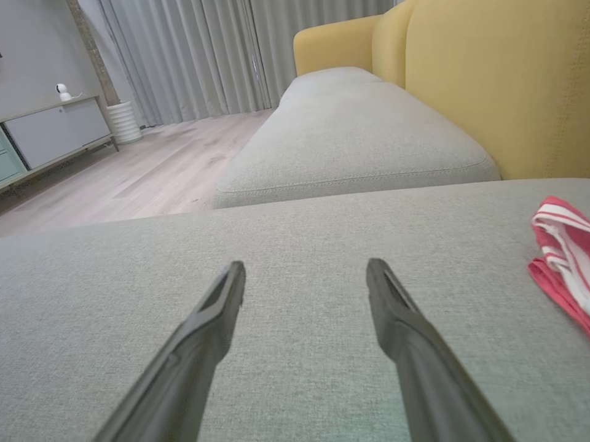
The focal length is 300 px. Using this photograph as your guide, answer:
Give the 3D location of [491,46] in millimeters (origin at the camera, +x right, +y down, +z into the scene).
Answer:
(383, -339, 594)

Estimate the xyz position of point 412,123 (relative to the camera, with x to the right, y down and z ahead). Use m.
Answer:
(0.263, -0.219, 0.689)

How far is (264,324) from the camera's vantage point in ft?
0.68

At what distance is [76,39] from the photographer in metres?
2.98

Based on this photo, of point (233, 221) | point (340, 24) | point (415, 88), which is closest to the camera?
point (233, 221)

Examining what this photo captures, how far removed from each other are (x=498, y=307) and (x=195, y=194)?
153.6 centimetres

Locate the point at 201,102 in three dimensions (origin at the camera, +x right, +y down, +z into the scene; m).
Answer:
(-1.088, -1.376, 3.651)

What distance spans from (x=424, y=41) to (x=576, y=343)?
118.5 centimetres

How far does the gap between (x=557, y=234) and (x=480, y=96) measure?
57.6 centimetres

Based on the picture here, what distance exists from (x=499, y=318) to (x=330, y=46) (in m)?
2.76

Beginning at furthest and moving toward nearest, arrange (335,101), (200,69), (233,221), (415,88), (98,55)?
(200,69) > (98,55) > (415,88) > (335,101) > (233,221)

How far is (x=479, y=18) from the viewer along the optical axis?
0.64 metres

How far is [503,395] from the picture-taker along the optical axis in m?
0.14

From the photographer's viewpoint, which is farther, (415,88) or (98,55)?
(98,55)

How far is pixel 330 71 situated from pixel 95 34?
2.59 metres

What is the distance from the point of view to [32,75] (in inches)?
97.34

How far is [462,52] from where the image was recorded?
2.413 ft

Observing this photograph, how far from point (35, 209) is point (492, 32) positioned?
2.29 metres

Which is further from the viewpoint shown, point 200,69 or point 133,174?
point 200,69

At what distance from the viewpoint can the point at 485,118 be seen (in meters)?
0.63

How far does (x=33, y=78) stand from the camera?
8.131ft

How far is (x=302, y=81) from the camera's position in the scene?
2036 mm

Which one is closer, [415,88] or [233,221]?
[233,221]
